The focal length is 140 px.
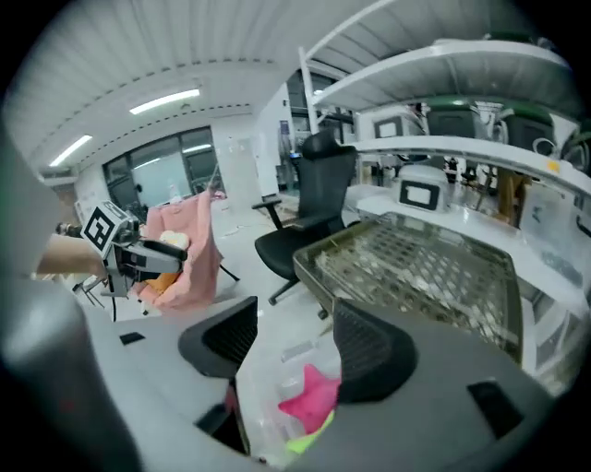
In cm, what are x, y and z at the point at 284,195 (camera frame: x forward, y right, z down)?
(347.5, -27.6, -92.7)

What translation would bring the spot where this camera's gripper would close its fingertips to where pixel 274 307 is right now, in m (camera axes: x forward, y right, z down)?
(0.876, -0.153, 0.522)

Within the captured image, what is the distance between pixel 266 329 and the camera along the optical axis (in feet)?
2.708

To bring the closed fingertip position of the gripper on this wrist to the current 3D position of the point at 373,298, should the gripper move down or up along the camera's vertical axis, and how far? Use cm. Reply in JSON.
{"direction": "down", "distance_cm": 10.0}

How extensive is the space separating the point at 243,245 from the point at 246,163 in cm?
241.0

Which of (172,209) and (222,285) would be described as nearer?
(172,209)

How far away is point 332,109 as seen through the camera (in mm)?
4331

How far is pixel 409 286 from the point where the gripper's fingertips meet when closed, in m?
0.362

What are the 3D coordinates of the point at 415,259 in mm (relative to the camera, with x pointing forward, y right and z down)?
(364, 383, 88)

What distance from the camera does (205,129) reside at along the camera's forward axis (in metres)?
2.956

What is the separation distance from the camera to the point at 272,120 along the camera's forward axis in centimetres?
345.8

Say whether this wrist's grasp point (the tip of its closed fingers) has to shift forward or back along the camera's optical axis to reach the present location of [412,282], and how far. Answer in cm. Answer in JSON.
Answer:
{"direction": "forward", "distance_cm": 18.9}

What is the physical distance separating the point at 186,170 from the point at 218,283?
365.6 centimetres

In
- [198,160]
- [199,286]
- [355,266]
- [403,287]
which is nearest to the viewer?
[403,287]

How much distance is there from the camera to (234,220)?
2.881 metres

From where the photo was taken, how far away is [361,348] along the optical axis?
0.198ft

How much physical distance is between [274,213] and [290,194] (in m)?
2.526

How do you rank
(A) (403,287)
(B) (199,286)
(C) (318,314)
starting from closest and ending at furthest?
(A) (403,287) → (B) (199,286) → (C) (318,314)

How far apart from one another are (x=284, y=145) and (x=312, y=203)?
149.58 inches

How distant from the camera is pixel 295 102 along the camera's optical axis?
12.209 ft

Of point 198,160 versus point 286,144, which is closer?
point 198,160

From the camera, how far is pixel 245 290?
3.804ft

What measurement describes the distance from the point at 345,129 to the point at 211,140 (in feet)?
16.765

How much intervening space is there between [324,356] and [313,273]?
470mm

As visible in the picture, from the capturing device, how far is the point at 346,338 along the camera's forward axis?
2.84 inches

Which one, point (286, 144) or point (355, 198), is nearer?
point (355, 198)

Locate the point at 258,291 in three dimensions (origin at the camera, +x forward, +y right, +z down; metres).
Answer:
(1.139, -0.328, 0.520)
